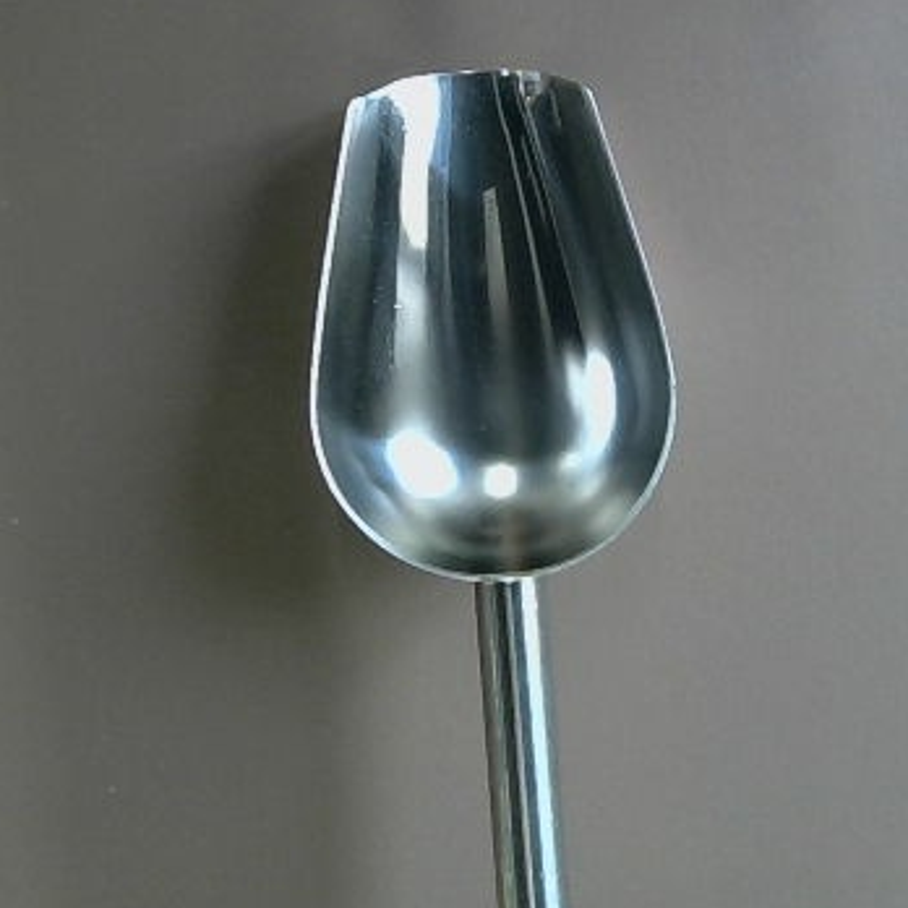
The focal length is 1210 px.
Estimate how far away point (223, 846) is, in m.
0.36
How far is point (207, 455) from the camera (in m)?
0.36
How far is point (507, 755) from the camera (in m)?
0.31
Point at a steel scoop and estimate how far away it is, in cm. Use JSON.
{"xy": [486, 335], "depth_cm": 32.6}
